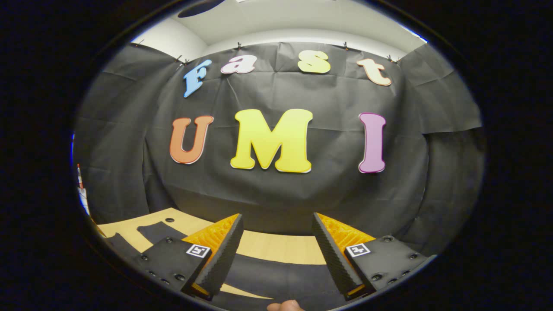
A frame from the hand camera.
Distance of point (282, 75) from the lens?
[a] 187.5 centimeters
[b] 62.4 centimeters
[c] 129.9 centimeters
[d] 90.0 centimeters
b
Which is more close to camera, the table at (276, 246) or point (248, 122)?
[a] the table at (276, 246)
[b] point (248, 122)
a
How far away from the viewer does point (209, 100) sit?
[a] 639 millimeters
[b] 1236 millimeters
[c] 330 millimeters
a
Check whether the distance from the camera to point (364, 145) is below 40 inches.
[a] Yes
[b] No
a
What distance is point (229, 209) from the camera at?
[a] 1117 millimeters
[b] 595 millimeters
b
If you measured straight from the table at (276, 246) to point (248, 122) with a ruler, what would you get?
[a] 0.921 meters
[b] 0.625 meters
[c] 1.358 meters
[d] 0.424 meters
b
